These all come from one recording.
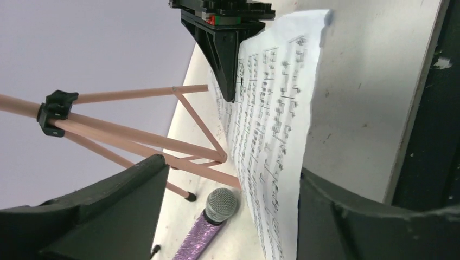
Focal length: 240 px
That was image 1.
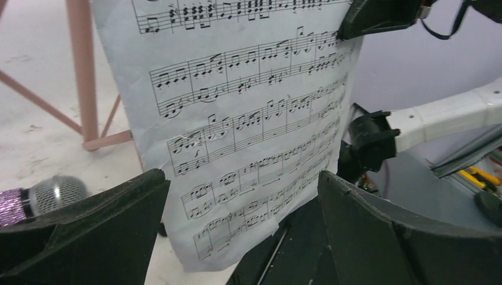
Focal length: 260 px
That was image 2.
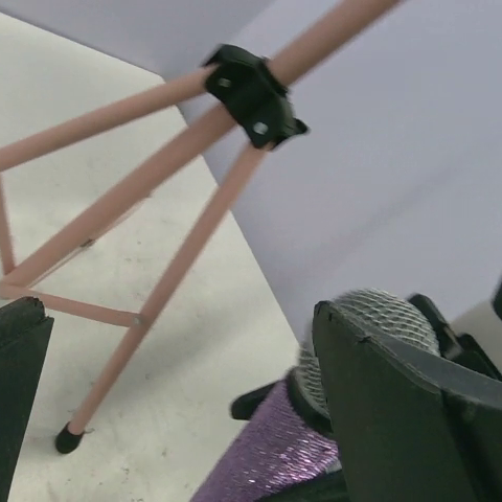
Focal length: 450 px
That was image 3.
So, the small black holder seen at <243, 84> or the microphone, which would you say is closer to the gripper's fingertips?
the microphone
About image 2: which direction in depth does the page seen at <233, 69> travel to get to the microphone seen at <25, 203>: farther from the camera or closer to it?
farther
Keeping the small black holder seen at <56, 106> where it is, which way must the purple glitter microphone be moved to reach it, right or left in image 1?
left
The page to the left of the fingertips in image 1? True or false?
false
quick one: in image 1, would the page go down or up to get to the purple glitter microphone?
down
